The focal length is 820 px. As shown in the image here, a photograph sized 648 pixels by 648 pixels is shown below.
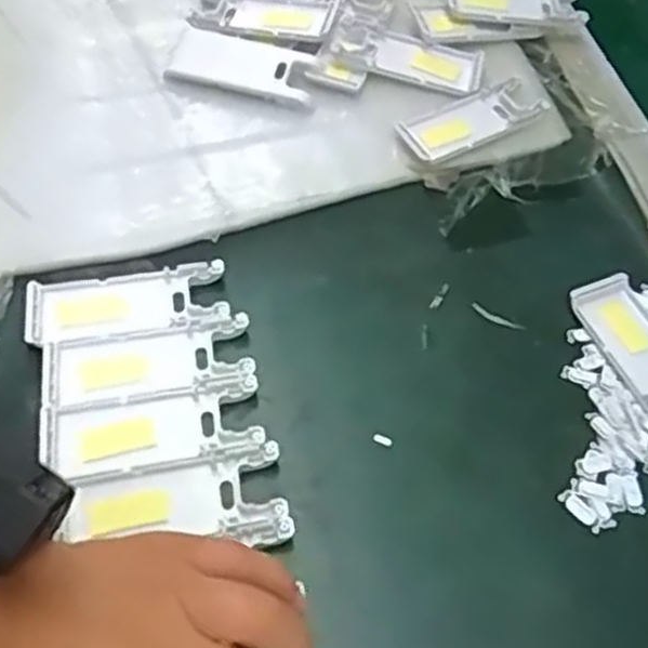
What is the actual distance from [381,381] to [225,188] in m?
0.155

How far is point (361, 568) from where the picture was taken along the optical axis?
39.5 centimetres

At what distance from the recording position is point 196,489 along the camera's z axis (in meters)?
0.418

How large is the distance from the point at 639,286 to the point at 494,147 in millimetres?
131

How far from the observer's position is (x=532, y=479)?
0.422 metres

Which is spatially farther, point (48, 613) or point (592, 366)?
point (592, 366)

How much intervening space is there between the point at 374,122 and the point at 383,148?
27mm

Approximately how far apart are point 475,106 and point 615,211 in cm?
11.9

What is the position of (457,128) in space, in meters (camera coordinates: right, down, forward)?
(0.089, -0.132, 0.536)

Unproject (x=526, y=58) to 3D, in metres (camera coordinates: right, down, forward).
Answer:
(0.148, -0.194, 0.573)

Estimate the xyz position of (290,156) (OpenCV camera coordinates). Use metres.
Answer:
(-0.021, -0.108, 0.519)

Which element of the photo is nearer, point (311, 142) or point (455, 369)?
point (455, 369)

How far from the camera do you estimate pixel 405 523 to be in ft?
1.342

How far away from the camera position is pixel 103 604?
31.4 centimetres

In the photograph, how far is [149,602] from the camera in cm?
31.4

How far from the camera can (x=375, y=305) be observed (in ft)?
1.564

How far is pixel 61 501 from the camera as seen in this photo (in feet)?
0.973

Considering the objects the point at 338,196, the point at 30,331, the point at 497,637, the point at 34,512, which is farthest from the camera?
the point at 338,196

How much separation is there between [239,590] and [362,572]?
0.089 metres

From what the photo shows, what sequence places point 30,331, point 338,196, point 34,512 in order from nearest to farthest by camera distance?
point 34,512 < point 30,331 < point 338,196

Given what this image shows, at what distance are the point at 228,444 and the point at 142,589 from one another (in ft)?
0.377

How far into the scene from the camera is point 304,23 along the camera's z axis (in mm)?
557

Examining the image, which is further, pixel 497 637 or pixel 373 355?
pixel 373 355
